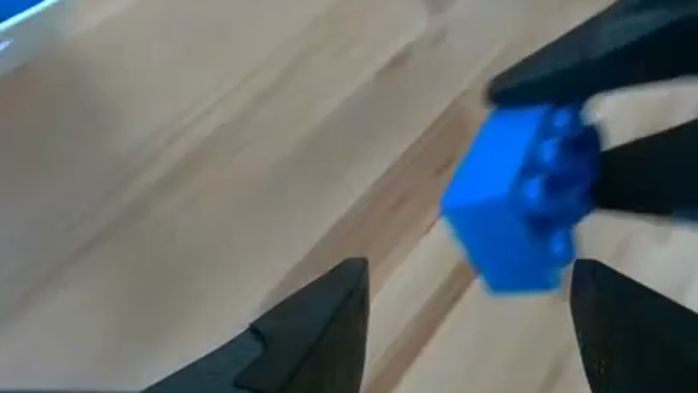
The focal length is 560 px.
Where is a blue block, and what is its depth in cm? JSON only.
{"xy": [515, 201], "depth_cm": 14.5}
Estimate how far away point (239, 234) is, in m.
0.252
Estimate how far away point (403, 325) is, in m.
0.299
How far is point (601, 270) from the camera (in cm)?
10.0
